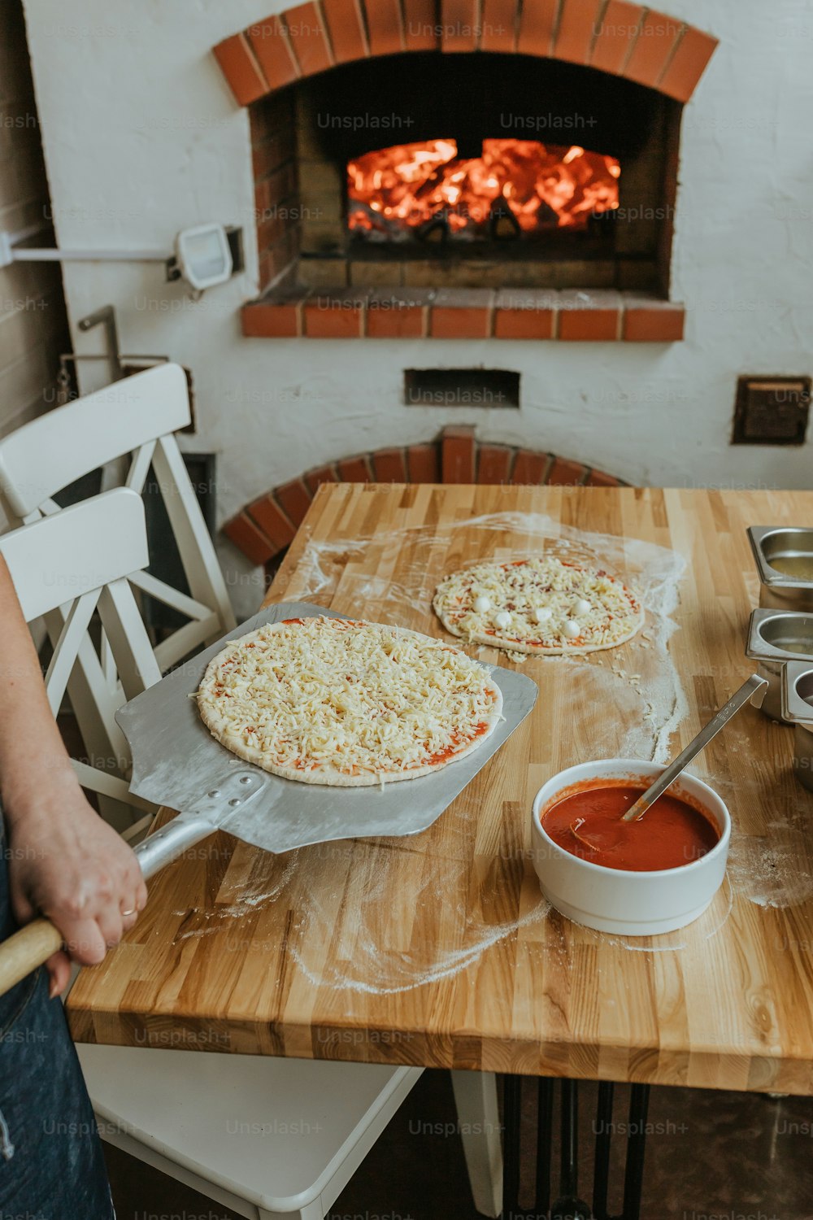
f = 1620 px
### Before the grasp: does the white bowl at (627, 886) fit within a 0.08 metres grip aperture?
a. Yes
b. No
b

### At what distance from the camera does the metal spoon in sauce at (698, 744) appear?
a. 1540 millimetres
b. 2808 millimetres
a

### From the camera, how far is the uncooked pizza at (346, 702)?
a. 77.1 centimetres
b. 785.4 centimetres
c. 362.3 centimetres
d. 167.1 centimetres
d

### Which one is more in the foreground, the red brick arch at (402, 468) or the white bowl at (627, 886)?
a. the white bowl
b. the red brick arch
a

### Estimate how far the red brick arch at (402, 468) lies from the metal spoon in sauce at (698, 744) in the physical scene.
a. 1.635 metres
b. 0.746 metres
a

